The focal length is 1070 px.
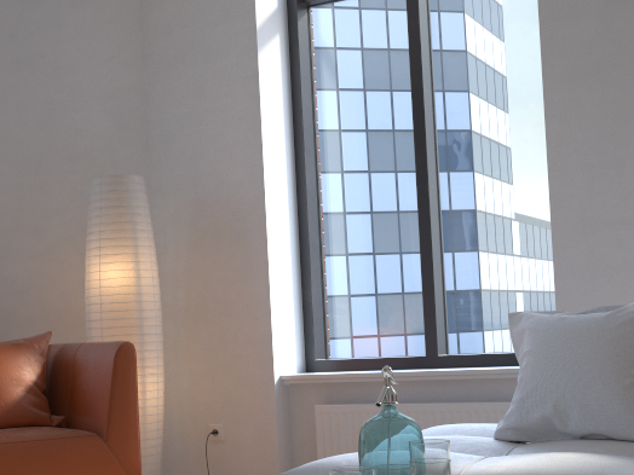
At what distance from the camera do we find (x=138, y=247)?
188 inches

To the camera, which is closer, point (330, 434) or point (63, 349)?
point (63, 349)

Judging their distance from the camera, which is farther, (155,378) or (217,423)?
(217,423)

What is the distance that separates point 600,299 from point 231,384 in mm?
1735

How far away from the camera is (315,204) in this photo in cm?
542

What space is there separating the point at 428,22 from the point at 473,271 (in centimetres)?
121

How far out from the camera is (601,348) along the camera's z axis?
3226 mm

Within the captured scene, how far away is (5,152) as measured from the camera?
5.10 meters

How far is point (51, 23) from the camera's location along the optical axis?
525cm

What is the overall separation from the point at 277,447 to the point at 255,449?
0.12 m

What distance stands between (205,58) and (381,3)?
91cm

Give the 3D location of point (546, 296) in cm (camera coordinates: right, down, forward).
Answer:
(103, 27, 494)

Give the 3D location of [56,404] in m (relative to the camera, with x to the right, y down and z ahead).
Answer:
(-1.08, 0.69, 4.36)

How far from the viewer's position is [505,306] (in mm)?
5019

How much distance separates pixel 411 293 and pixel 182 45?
1.65m

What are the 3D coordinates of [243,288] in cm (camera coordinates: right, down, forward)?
(-35, 24, 507)

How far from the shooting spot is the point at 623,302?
434 centimetres

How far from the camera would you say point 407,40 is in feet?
17.4

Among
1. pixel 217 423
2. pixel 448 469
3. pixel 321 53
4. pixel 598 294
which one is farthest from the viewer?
pixel 321 53

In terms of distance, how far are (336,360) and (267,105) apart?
4.17ft

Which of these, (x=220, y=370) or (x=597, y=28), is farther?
(x=220, y=370)

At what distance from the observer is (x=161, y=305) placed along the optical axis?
17.2 feet

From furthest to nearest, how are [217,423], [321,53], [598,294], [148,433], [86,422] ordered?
[321,53] > [217,423] > [148,433] > [598,294] > [86,422]
